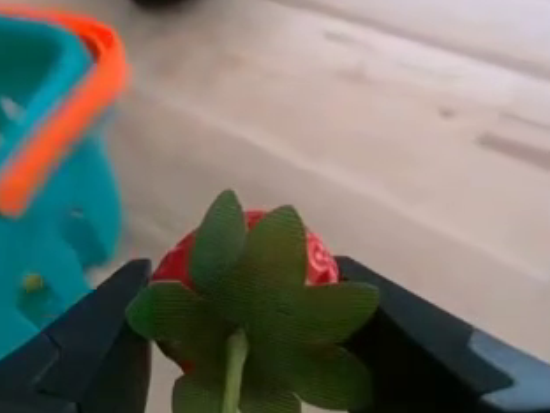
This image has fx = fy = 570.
**Can you tell how far the surface at (416, 78) is from the camera, in m?**
0.270 meters

**What distance is there between the surface at (14, 380) and the surface at (515, 39), in m?**
0.271 meters

**the surface at (385, 394) or the surface at (208, 142) nearer to camera**
the surface at (385, 394)

**For the surface at (339, 276) and the surface at (515, 39), which is farther from the camera?**
the surface at (515, 39)

**What is the distance between the camera and the surface at (383, 59), in m?**
0.280 meters

**Determine the distance from the surface at (385, 394) to the surface at (383, 59). [m]**
0.222 meters

